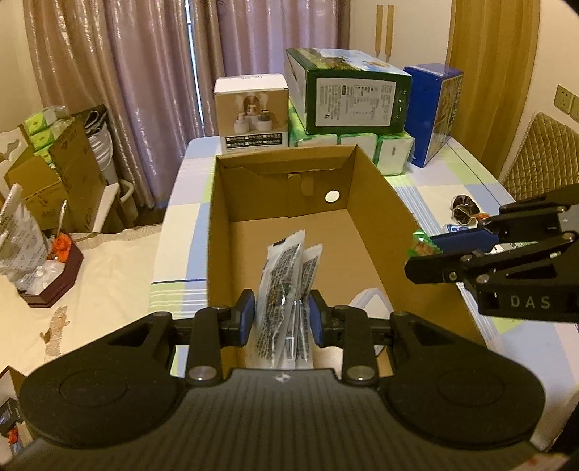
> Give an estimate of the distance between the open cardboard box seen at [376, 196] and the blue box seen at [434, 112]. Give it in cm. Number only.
31.8
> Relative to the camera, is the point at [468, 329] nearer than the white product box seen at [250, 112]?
Yes
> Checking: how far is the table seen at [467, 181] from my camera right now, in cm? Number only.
55.4
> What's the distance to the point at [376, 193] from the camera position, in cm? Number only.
35.5
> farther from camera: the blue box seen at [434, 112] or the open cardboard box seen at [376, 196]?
blue box
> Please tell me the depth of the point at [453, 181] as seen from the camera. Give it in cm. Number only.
55.1
